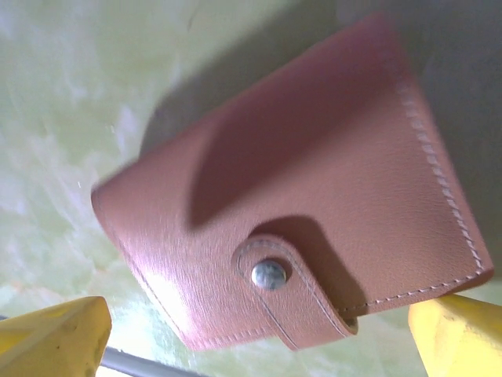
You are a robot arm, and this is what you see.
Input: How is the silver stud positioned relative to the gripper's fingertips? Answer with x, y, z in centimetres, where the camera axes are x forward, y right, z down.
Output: (-0.8, 0.2, -1.3)
